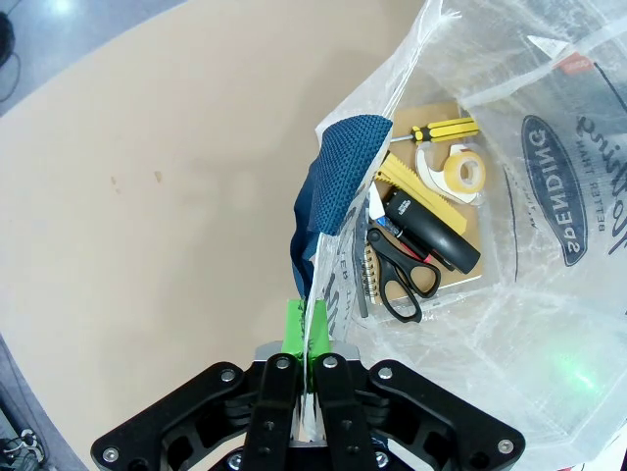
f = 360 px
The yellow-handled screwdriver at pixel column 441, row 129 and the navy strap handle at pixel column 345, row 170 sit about 27.8cm from each other.
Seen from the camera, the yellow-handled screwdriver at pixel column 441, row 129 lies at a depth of 35.6cm.
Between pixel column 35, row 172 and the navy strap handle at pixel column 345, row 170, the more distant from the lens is pixel column 35, row 172.
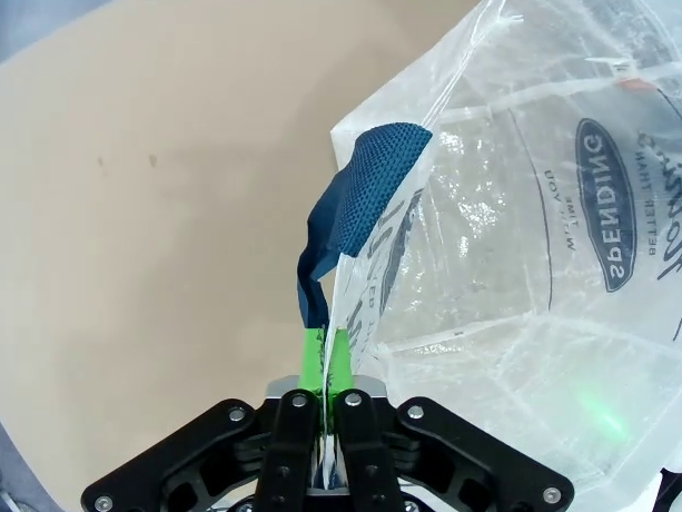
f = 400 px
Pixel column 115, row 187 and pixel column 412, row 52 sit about 33.1cm from each other.
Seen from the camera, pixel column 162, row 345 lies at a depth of 37.1cm.
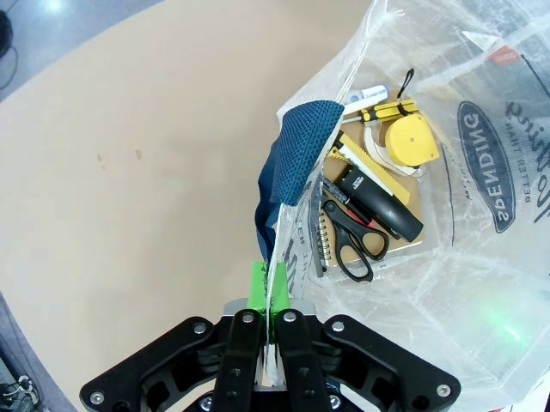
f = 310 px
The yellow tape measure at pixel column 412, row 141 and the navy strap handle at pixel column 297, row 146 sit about 28.2cm from each other.
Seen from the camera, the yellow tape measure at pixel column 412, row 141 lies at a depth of 35.3cm.
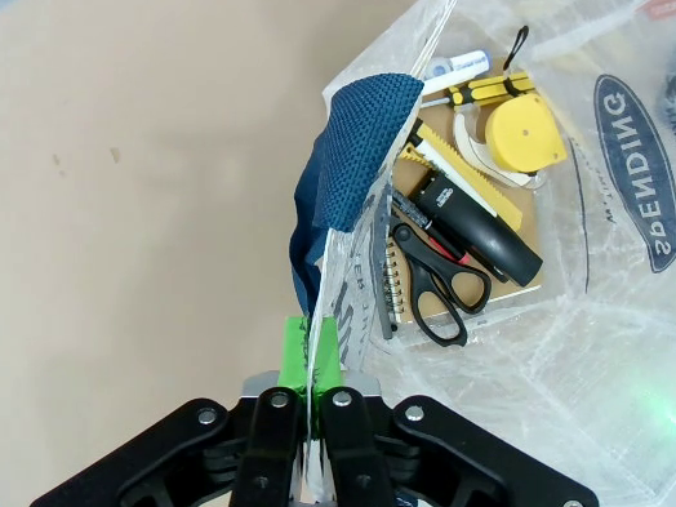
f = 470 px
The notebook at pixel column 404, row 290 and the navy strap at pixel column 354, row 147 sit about 26.8cm from each other.
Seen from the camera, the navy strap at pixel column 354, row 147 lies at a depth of 12.2cm.
